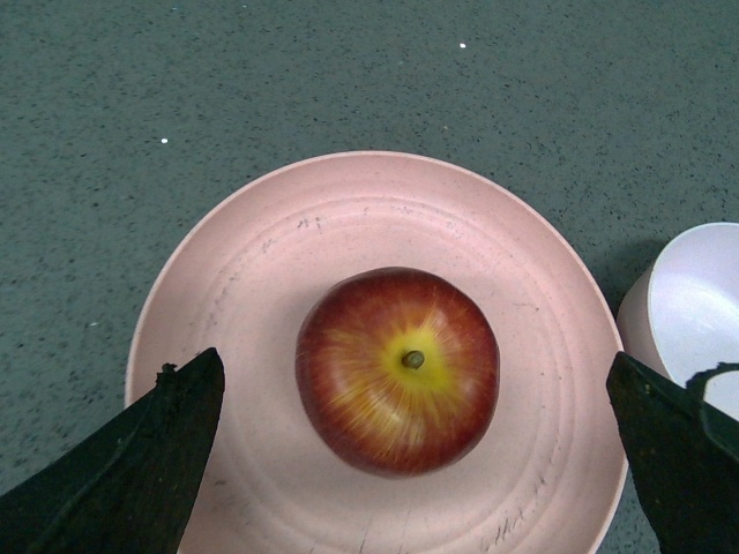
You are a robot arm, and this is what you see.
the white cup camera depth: 10.2 in
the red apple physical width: 2.8 in
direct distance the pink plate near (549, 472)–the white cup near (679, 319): 4.9 in
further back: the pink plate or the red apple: The pink plate
